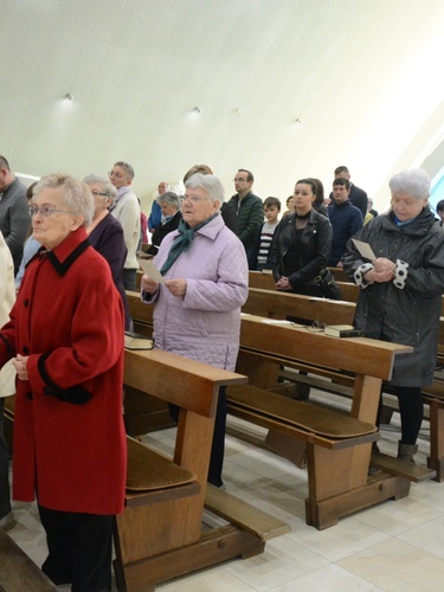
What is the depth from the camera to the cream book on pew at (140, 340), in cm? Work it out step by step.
Opposite edges: (124, 340), (153, 344)
Physical size across the view ≈ 12.9 cm
Apparent size = √((153 − 124)² + (344 − 340)²) = 29 px
Focal length ≈ 660 px
Depth = focal length × physical size ÷ apparent size = 660 × 12.9 ÷ 29 = 293.6 cm
